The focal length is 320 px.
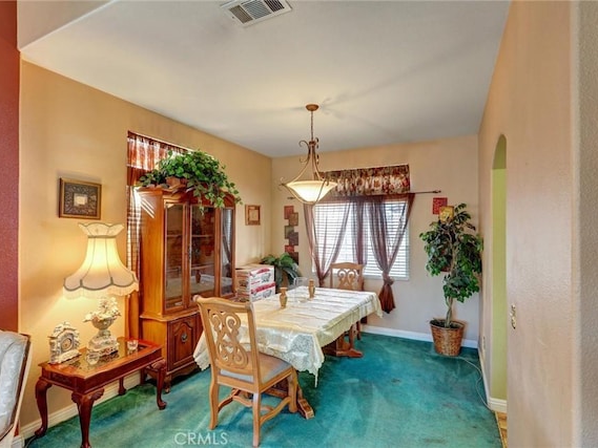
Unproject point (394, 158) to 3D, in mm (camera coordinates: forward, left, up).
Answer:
(4338, -1317, 894)

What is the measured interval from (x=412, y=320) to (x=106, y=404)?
3473 mm

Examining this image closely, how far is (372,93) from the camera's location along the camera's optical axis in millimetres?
2738

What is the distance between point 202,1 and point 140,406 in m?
2.96

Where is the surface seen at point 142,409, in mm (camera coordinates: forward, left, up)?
(2616, 1265, -1507)

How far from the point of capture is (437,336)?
3.69 m

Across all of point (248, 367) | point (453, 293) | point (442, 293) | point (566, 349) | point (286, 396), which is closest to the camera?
point (566, 349)

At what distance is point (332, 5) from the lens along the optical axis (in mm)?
1673

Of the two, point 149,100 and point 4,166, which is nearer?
point 4,166

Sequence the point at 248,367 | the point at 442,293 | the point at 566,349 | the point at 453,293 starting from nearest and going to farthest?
the point at 566,349
the point at 248,367
the point at 453,293
the point at 442,293

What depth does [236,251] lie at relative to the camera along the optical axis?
439cm

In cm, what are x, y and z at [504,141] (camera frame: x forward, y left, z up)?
(210, -138, 56)

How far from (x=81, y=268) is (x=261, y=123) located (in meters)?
2.20

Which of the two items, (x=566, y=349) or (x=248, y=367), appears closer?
(x=566, y=349)

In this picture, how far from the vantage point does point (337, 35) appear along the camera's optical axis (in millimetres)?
1918

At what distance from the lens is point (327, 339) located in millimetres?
2427

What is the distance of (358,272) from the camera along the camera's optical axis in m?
4.04

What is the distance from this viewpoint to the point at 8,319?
2.21m

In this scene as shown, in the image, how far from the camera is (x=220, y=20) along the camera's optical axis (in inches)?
71.9

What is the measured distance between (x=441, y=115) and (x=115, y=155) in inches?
125

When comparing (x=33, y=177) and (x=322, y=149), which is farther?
(x=322, y=149)

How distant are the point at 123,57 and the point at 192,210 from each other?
1.41m

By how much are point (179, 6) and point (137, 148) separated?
5.65 feet
